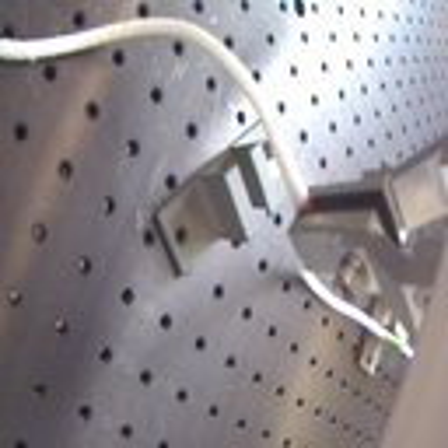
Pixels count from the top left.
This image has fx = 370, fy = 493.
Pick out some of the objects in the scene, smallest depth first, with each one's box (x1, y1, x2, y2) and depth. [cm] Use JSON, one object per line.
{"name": "metal bracket", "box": [154, 126, 280, 276], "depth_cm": 17.7}
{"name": "white cable", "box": [301, 270, 413, 357], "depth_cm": 25.1}
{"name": "metal bracket", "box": [360, 298, 392, 374], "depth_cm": 30.1}

